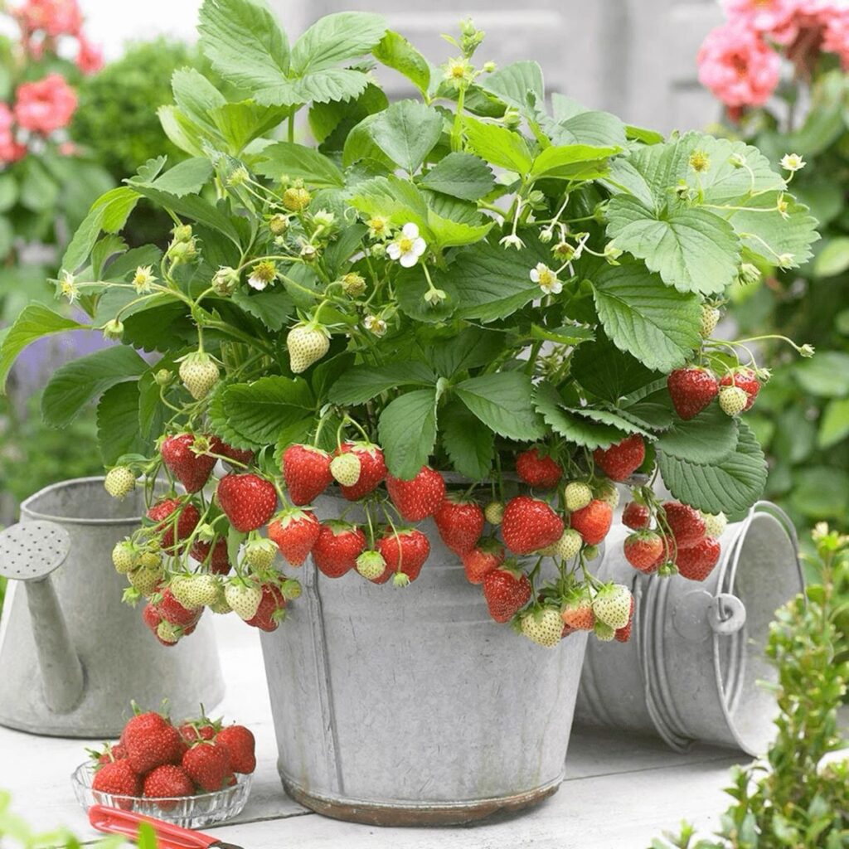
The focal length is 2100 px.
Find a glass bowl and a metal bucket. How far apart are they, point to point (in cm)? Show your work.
Glass bowl: at (171, 807), depth ≈ 124.9 cm
Metal bucket: at (415, 700), depth ≈ 124.9 cm
Gap across the image ≈ 15.8 cm
Depth gap = 124.9 - 124.9 = 0.0 cm
Distance = √(gap across the image² + depth gap²) = √(15.8² + 0.0²) = 15.8 cm
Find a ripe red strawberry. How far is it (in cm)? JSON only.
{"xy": [530, 525], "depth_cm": 117.5}
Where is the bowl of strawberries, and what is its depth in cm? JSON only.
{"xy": [172, 770], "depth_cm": 125.2}
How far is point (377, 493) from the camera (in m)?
1.208
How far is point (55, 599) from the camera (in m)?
1.366
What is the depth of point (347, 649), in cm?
125.0
